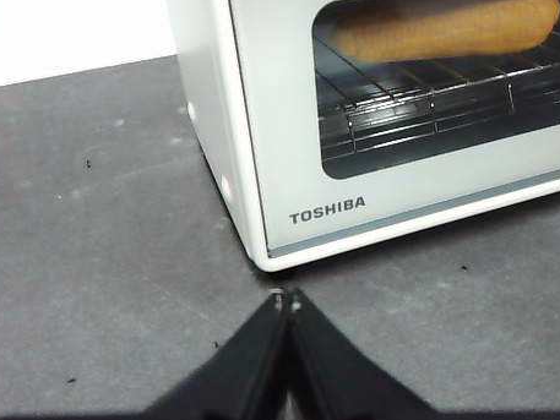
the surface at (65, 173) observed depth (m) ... 0.460
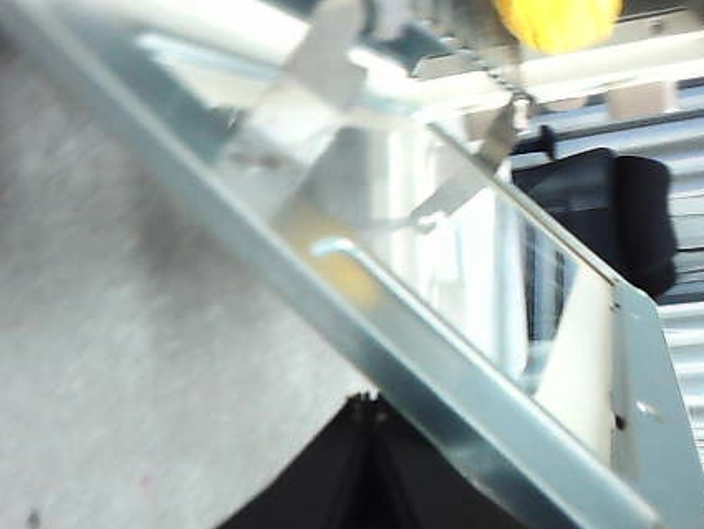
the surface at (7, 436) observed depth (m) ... 0.177
